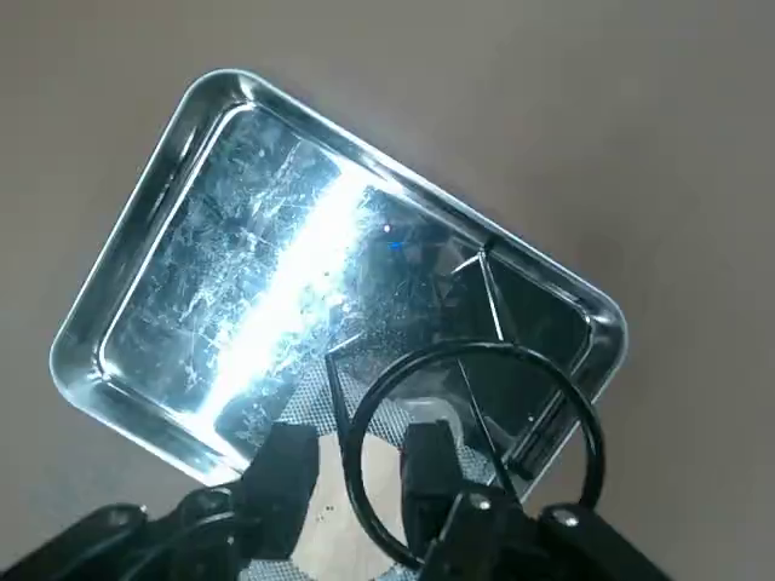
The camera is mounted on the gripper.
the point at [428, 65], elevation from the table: 0.0 centimeters.
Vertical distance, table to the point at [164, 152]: 1.6 centimeters.
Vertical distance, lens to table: 26.3 centimeters.
